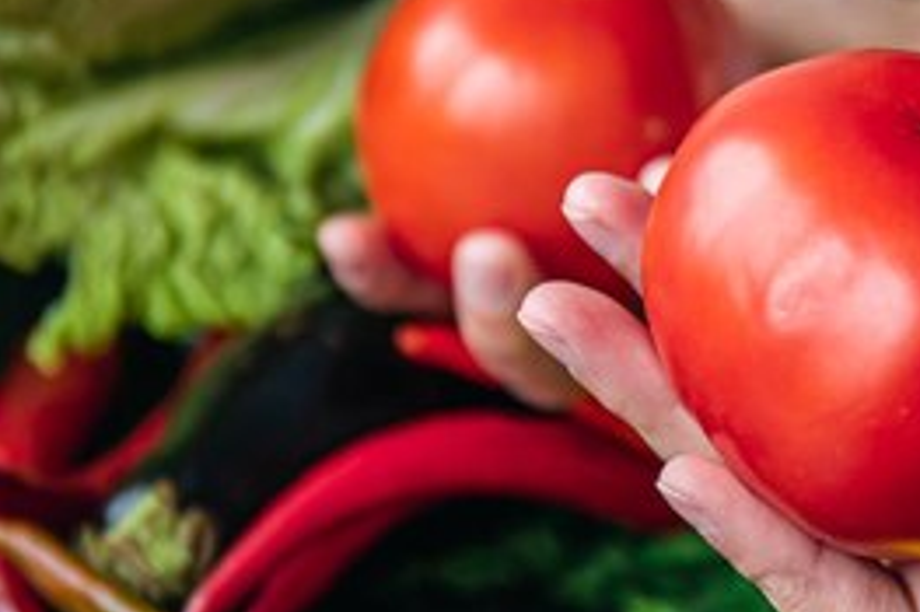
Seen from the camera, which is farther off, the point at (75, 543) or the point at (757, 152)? point at (75, 543)
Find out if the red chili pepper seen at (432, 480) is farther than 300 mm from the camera Yes.
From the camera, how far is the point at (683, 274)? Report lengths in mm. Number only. 597
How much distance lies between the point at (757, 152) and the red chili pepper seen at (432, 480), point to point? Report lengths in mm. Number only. 173
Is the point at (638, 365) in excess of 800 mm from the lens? No.
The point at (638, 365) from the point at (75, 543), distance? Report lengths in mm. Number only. 166
